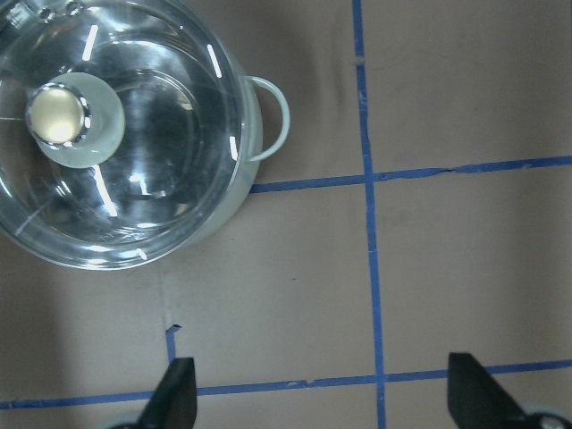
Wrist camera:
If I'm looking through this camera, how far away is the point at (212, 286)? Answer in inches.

19.0 inches

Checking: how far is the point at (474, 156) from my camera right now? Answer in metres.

0.462 metres

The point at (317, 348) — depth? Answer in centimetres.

48.7 centimetres

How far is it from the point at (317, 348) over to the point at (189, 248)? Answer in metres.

0.190 metres

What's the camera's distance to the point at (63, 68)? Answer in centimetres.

39.1 centimetres

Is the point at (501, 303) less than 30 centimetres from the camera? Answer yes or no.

No

